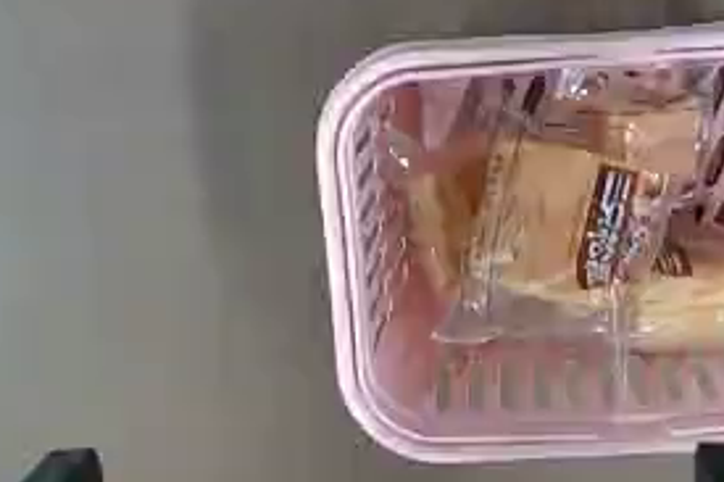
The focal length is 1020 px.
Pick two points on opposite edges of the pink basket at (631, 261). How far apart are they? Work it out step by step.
Actual size ≈ 18.8 cm
Edges: (621, 34), (641, 450)
Size in pixels = √((641 − 621)² + (450 − 34)²) = 416 px
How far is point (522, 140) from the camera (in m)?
0.502
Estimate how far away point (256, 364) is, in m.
0.643
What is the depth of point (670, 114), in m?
0.537
